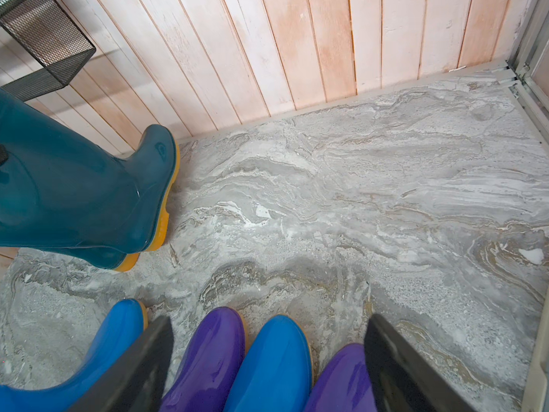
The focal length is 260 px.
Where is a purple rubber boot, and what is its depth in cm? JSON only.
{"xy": [197, 395], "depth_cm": 29.1}
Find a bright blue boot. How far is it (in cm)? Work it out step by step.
Position in the image: (271, 387)
Edges: (243, 361), (310, 388)
Size in pixels = √((310 - 243)² + (388 - 361)²) = 72 px
Real size ≈ 8.2 cm
Distance = focal length · real size / size in pixels = 260 · 8.2 / 72 = 29.6 cm
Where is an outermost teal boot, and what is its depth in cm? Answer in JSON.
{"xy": [68, 200], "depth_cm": 34.4}
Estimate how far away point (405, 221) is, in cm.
36.9
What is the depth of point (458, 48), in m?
0.467
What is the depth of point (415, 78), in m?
0.515
